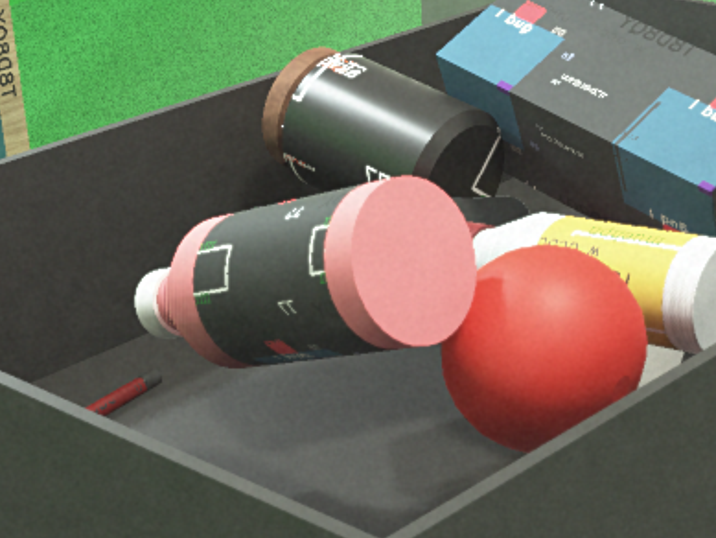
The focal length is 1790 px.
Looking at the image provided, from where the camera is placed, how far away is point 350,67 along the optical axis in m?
0.926

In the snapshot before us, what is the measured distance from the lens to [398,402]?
2.880 feet

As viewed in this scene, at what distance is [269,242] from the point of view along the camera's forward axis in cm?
68.3

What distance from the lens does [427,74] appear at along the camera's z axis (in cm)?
108.9

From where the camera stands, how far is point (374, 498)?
79.1 centimetres

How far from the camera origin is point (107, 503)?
0.624m

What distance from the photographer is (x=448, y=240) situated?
26.63 inches

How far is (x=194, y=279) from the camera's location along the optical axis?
0.715 meters

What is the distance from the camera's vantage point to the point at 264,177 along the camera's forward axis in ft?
3.310
